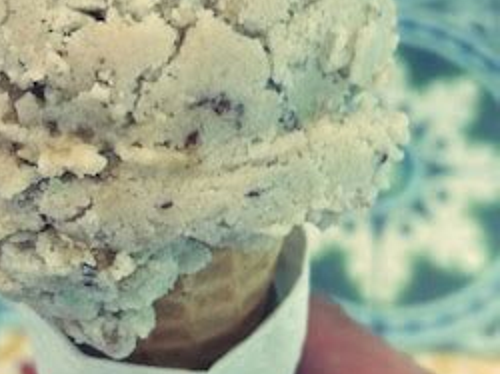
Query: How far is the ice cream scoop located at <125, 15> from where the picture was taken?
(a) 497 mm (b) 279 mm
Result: (b) 279 mm
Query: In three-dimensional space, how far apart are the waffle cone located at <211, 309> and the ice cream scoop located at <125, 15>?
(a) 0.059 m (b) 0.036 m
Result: (a) 0.059 m
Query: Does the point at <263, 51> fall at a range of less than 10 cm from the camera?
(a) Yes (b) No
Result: (b) No
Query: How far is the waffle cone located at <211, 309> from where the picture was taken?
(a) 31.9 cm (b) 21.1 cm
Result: (a) 31.9 cm
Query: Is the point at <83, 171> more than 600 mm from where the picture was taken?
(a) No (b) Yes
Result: (a) No
